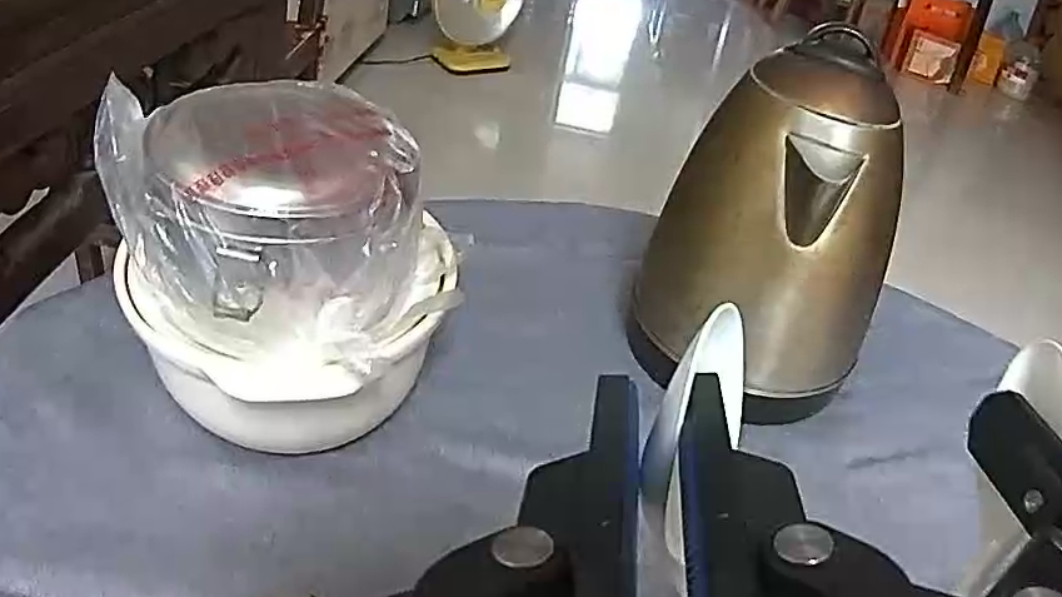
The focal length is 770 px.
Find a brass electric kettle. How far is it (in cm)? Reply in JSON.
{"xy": [781, 218], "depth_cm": 42.3}
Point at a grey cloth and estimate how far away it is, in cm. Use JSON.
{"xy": [61, 518], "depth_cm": 26.4}
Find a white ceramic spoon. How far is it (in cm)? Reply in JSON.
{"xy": [723, 348], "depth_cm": 14.1}
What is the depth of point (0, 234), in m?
0.361
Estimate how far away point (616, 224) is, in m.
0.635
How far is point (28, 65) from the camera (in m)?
0.352
